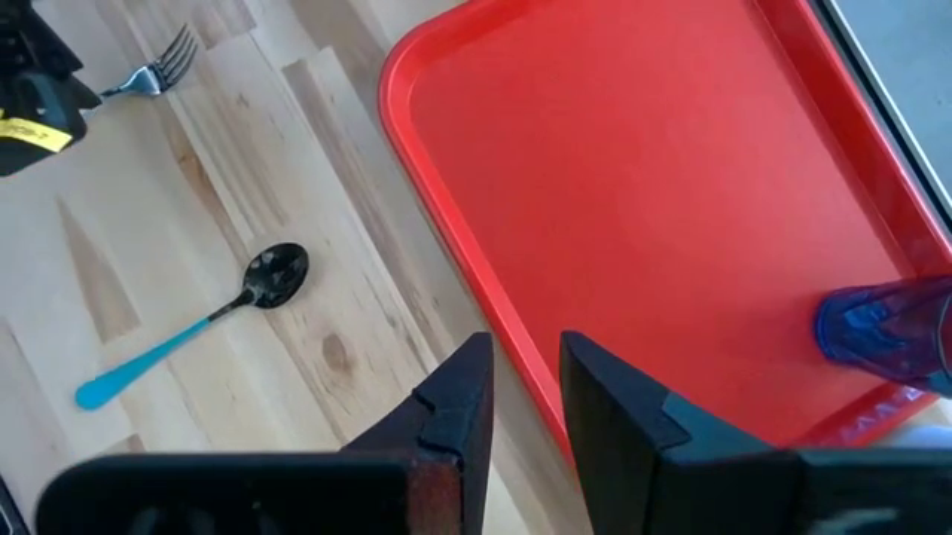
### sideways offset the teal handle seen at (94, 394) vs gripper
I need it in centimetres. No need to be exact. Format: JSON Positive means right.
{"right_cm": -30}

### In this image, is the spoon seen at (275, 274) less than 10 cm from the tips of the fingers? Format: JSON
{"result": false}

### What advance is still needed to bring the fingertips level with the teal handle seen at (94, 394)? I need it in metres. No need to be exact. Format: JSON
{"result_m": 0.21}

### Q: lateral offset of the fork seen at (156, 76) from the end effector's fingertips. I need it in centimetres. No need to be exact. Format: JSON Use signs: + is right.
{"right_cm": -27}

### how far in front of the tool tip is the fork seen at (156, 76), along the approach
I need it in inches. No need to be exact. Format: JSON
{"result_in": 12}

